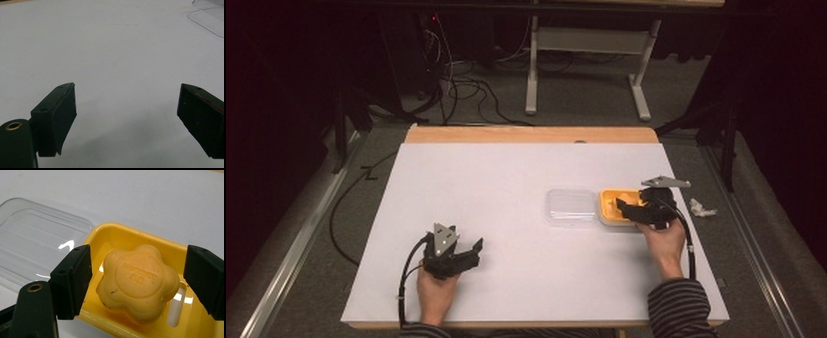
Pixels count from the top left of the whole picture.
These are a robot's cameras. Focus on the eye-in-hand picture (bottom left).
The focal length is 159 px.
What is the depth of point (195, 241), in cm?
19.0
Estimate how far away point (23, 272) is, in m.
0.171
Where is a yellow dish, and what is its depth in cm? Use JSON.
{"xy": [123, 236], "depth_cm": 16.0}
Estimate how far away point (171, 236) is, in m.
0.195
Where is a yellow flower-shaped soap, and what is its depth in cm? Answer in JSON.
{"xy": [138, 282], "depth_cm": 11.6}
